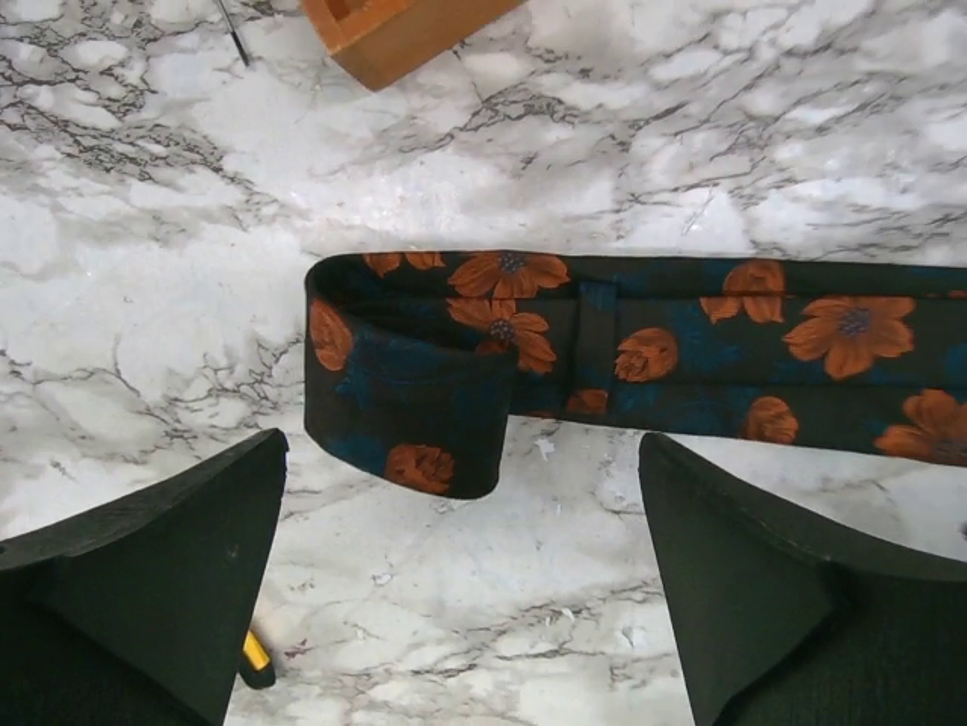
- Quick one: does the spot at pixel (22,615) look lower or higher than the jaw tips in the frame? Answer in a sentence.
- The spot at pixel (22,615) is lower in the frame.
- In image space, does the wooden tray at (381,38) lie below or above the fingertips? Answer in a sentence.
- In the 2D image, the wooden tray at (381,38) is above the fingertips.
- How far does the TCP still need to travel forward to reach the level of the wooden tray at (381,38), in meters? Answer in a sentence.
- Moving straight along its axis, the tool tip reaches the level of the wooden tray at (381,38) after 0.109 m.
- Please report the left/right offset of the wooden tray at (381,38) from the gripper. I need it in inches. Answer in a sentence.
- I need to move sideways to line up with the wooden tray at (381,38), and the move is 1.0 in left.
